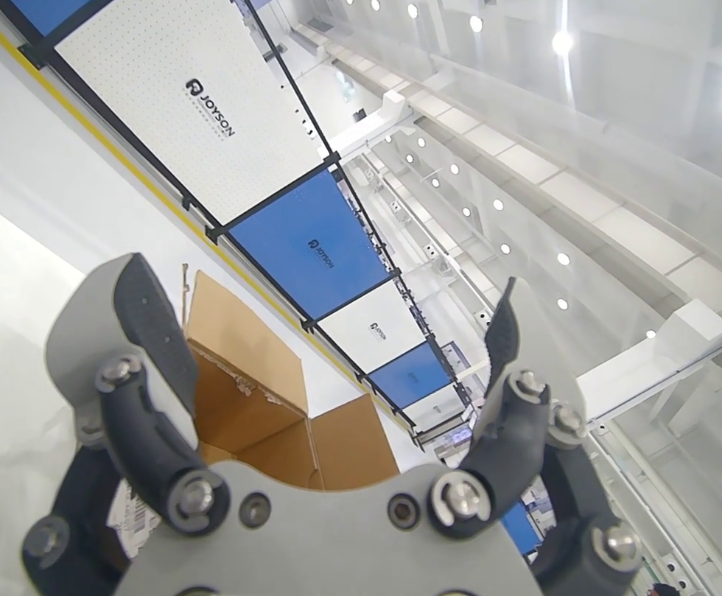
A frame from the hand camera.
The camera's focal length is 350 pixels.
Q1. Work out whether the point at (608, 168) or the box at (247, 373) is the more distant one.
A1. the point at (608, 168)

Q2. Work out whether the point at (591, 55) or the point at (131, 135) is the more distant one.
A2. the point at (591, 55)

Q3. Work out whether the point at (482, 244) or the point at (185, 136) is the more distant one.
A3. the point at (482, 244)

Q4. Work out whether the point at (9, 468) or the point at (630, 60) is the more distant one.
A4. the point at (630, 60)

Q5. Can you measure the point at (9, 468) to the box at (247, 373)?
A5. 0.27 m

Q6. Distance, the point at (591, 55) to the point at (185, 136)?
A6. 8.25 m

